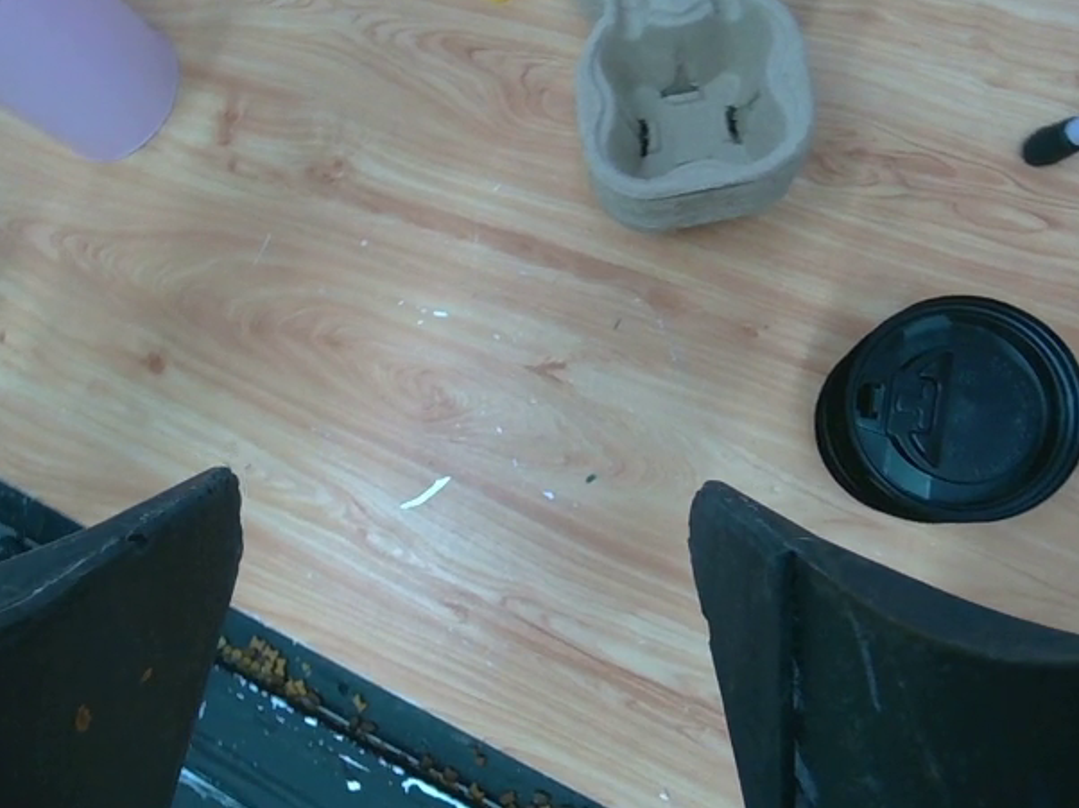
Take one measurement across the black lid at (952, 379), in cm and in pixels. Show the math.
Physical size: about 9.1 cm
Edges: (952, 298), (952, 520)
Size in the image = 520 - 298 = 222 px
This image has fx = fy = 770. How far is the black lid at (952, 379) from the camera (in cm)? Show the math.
Distance from the camera = focal length * physical size / size in the image = 770 * 9.1 / 222 = 31.6 cm
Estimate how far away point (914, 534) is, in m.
0.381
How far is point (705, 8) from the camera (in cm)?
36.5
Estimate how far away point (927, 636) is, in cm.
7.0
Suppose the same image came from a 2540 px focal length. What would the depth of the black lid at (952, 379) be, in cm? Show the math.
Distance from the camera = focal length * physical size / size in the image = 2540 * 9.1 / 222 = 104.1 cm
